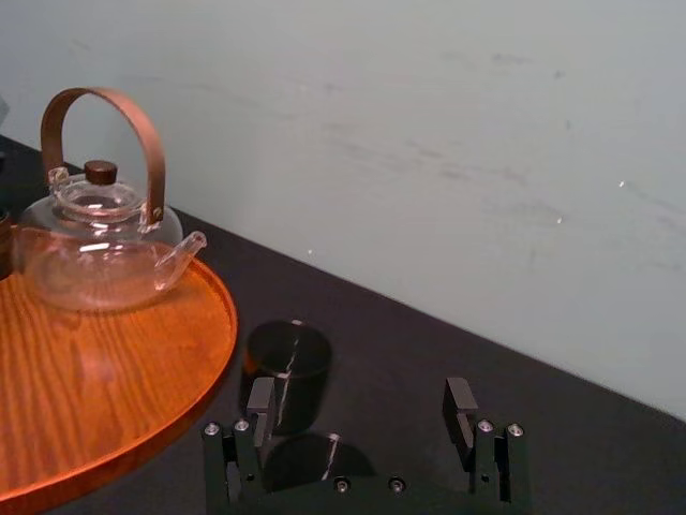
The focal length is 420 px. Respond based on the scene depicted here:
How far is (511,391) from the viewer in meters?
0.412

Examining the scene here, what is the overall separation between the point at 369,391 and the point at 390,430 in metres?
0.044

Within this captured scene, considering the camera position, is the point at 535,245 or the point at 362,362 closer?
the point at 362,362

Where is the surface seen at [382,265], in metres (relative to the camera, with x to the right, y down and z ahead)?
(0.046, 0.002, 0.529)

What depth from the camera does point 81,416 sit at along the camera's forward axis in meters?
0.285

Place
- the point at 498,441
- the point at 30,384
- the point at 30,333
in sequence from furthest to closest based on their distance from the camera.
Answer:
1. the point at 30,333
2. the point at 30,384
3. the point at 498,441

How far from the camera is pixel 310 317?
0.451m

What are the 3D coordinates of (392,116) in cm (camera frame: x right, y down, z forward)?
(5.2, -16.3, 46.6)

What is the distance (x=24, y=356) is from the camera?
32.0cm

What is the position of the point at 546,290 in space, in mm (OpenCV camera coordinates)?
(219, 29, 459)

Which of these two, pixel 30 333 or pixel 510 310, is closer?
pixel 30 333

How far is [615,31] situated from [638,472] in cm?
38.0

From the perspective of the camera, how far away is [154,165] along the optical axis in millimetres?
349

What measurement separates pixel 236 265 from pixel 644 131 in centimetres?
44.4

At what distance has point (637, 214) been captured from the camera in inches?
15.88

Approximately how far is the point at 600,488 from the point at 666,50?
367 millimetres

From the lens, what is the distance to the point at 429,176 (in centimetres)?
47.0

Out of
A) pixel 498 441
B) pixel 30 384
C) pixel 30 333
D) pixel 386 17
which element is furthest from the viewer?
pixel 386 17

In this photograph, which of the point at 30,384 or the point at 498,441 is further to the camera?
the point at 30,384

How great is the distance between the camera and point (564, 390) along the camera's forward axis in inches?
17.01

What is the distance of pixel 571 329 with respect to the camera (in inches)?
18.17

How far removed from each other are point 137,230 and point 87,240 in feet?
0.132

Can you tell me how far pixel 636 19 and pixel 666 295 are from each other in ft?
0.842
